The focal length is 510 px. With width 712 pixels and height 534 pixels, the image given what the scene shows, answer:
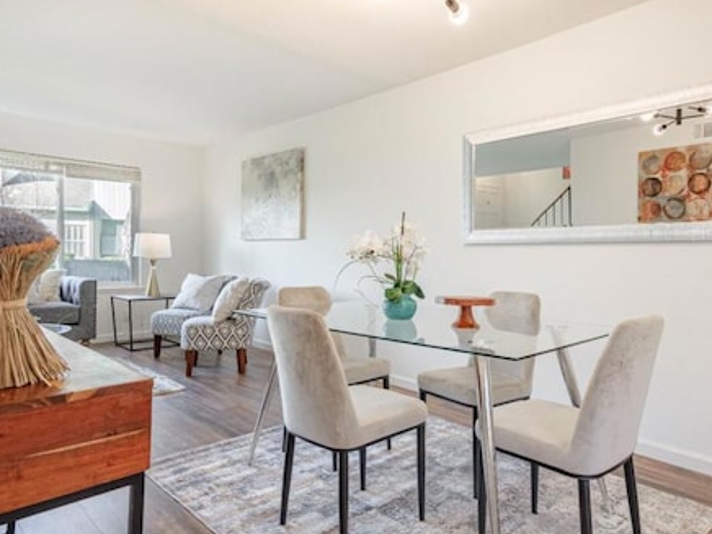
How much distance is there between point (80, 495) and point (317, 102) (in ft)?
12.6

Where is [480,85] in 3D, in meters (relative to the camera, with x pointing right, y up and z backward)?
(0.83, 1.19, -3.34)

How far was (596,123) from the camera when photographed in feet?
8.88

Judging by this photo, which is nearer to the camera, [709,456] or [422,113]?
[709,456]

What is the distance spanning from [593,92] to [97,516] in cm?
311

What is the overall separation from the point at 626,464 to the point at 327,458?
1500 millimetres

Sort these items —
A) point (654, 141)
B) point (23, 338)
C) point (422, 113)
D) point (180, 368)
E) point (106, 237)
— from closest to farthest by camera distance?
1. point (23, 338)
2. point (654, 141)
3. point (422, 113)
4. point (180, 368)
5. point (106, 237)

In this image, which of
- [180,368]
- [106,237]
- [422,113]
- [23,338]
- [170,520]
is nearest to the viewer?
[23,338]

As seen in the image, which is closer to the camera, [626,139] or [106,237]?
[626,139]

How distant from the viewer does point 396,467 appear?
2.46 meters

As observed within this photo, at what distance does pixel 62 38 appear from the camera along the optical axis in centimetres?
336

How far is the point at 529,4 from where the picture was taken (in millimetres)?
2596

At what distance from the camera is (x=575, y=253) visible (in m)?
2.83

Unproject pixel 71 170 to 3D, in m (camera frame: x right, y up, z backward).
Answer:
(-2.89, 0.98, -5.68)

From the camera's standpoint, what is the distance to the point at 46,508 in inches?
41.9

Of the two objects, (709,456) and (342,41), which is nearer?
(709,456)

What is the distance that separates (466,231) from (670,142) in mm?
1348

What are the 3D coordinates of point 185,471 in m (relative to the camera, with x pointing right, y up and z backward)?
(-0.81, -0.99, -2.52)

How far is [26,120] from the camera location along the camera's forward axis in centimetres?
540

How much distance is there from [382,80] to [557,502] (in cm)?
305

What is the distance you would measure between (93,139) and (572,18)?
4973mm

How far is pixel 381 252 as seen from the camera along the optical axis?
7.71 feet

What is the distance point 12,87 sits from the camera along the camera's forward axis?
441 cm
